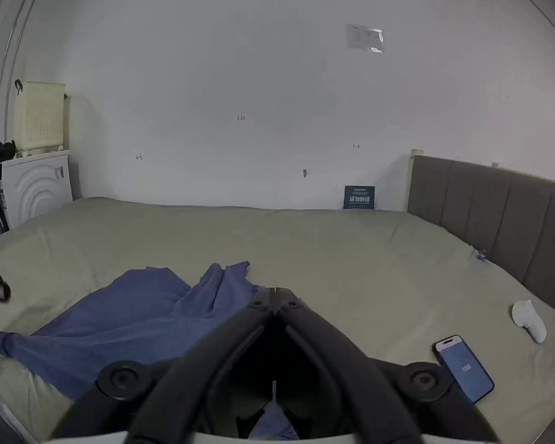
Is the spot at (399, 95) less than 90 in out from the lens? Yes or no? Yes.
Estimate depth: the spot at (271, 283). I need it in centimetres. 51.3
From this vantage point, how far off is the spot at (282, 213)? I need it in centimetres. 103.1
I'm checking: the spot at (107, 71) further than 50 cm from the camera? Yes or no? Yes.
